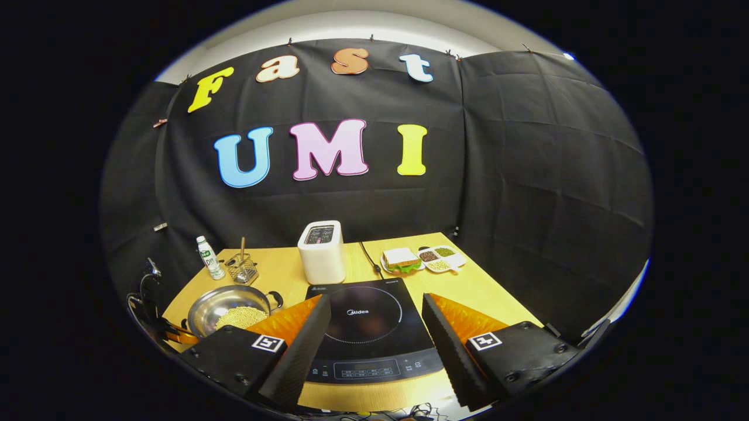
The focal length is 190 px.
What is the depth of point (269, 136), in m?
0.735
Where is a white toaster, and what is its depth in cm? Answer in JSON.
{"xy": [320, 240], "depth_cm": 56.1}
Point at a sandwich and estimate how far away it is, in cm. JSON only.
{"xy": [401, 261], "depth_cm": 59.9}
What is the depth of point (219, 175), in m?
0.708
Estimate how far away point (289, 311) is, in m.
0.107
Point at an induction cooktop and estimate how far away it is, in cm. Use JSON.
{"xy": [375, 349], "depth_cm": 26.7}
